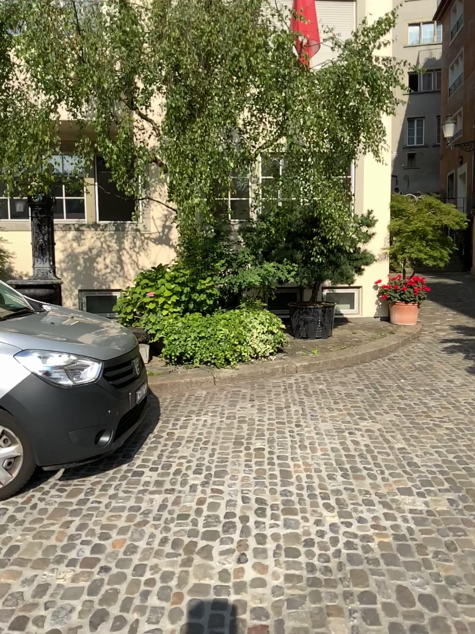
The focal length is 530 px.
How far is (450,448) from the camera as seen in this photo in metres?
3.86

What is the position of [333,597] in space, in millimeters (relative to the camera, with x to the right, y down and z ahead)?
(416, 1226, 2291)

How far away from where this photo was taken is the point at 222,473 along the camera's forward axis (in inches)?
139

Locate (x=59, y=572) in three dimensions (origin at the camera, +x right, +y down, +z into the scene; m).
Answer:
(-0.84, 1.20, 2.47)

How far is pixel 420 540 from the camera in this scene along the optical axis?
2.72 metres

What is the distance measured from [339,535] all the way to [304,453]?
1.09 meters

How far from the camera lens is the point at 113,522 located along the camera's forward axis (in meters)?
2.90

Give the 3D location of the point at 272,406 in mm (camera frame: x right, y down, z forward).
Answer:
(319, 862, 4984)

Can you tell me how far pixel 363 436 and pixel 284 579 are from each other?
190cm

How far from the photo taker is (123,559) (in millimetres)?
2557

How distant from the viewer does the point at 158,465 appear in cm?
369

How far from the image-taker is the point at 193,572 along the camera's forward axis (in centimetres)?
246

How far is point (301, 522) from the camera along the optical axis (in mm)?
2879

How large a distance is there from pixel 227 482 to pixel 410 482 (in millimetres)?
1161

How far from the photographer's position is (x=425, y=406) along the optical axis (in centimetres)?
481
